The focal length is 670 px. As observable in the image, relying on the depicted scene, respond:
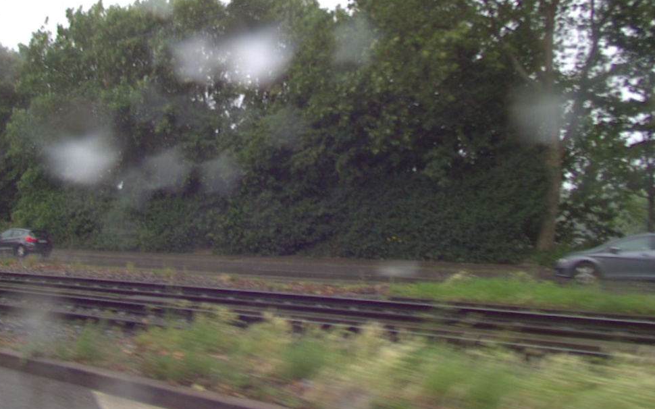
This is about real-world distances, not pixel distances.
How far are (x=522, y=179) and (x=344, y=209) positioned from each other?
724cm

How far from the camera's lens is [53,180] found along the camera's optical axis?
135ft

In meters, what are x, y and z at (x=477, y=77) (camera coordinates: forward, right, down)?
(27.68, 5.64, -4.75)

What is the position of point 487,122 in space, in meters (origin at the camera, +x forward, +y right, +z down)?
(27.63, 5.99, -3.06)

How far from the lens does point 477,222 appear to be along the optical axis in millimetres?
26998

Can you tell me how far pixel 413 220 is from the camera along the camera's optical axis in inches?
1124

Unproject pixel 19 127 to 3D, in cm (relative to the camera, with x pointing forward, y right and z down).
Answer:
(3947, -1917, -469)

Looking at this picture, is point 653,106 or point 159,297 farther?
point 653,106

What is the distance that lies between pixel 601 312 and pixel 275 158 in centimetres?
2124

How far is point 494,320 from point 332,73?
2106cm

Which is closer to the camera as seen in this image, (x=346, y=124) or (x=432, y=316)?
(x=432, y=316)

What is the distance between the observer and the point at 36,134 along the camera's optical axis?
131ft

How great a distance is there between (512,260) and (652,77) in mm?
10056

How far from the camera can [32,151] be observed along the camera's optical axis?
129ft

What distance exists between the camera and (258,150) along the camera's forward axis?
31.0m

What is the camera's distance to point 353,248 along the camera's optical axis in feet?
97.9

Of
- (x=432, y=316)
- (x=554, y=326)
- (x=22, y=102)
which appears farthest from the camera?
(x=22, y=102)

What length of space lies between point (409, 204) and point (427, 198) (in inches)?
32.9

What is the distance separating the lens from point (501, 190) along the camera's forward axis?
2713 centimetres

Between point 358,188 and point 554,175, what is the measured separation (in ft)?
24.9

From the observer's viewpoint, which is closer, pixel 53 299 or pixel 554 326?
pixel 554 326

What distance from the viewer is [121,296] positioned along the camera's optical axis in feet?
42.5

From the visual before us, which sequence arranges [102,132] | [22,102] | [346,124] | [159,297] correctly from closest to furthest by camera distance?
[159,297]
[346,124]
[102,132]
[22,102]
